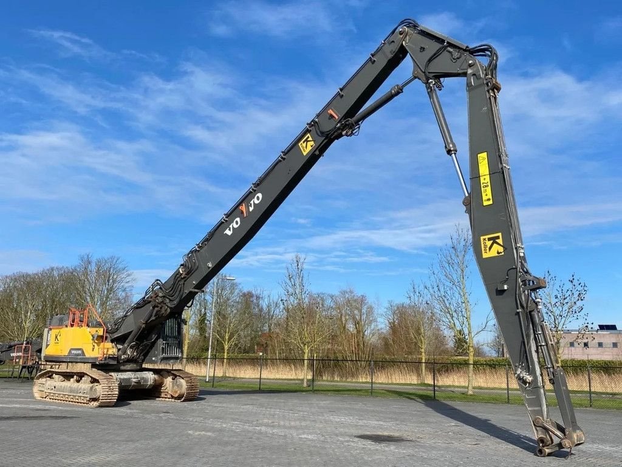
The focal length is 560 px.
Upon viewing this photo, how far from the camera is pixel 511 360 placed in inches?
383

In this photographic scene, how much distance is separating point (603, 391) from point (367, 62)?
21.4 metres

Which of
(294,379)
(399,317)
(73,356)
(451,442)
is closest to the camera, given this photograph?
(451,442)

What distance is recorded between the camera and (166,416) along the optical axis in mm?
14656

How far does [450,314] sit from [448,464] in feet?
60.1

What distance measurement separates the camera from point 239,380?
35344mm

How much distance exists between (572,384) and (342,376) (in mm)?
13693

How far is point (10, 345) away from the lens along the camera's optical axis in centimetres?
2588

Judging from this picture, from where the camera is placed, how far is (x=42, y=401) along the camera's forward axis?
61.4 ft

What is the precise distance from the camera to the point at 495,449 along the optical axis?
1048 cm

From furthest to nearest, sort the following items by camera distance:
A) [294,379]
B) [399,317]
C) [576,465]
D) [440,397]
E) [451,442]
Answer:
[399,317] > [294,379] > [440,397] > [451,442] > [576,465]

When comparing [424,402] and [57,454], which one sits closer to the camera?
[57,454]

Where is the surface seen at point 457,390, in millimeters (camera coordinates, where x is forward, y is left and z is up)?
(28000, -7285, -7798)

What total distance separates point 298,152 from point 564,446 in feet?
32.2

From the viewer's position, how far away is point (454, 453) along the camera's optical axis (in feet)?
32.7

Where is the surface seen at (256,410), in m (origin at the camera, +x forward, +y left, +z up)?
(16.78, 1.64, -5.27)

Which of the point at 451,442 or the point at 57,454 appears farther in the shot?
the point at 451,442

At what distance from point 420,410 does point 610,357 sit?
65496 millimetres

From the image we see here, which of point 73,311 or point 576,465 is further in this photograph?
point 73,311

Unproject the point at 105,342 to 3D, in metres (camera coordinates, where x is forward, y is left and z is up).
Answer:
(17.88, 6.50, -3.46)

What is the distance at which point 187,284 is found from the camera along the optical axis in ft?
57.2

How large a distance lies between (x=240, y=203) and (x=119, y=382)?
681 centimetres

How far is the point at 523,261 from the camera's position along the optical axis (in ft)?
32.7
